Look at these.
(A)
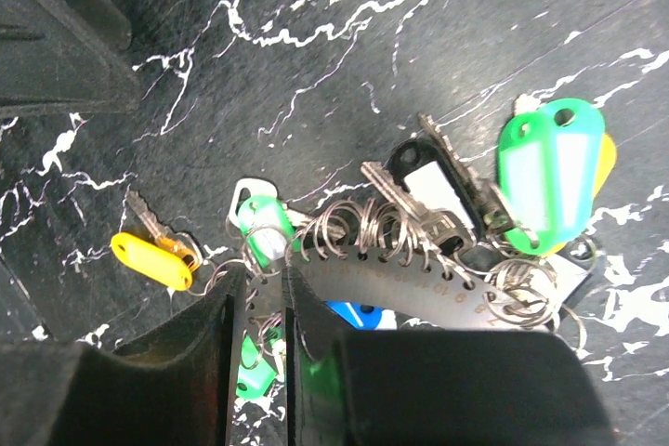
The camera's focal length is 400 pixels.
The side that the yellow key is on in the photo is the left.
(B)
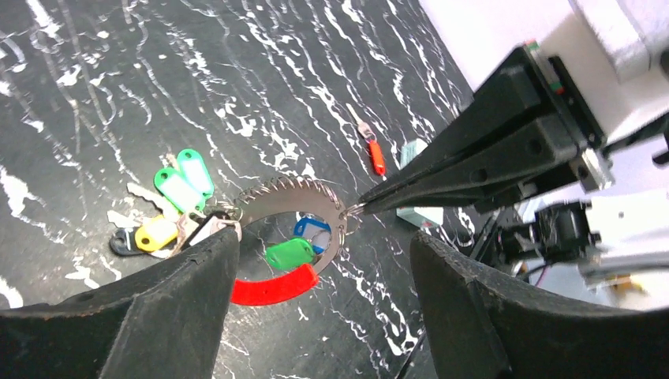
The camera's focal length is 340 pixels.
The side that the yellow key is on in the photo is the left.
